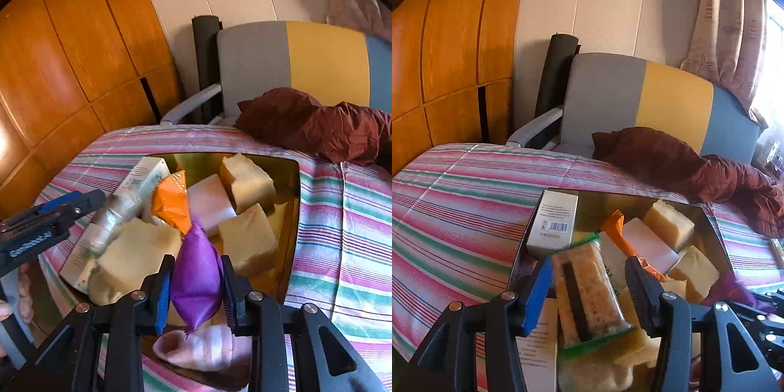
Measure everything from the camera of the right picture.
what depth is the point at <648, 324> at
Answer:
~2.5 inches.
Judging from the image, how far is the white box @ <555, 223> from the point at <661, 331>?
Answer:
~7.2 inches.
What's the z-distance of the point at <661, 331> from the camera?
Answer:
~2.3 inches.
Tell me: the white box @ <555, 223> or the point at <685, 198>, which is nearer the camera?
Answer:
The white box @ <555, 223>.
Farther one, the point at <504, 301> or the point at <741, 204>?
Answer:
The point at <741, 204>.
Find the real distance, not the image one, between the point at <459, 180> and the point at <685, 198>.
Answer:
~21.0 inches.
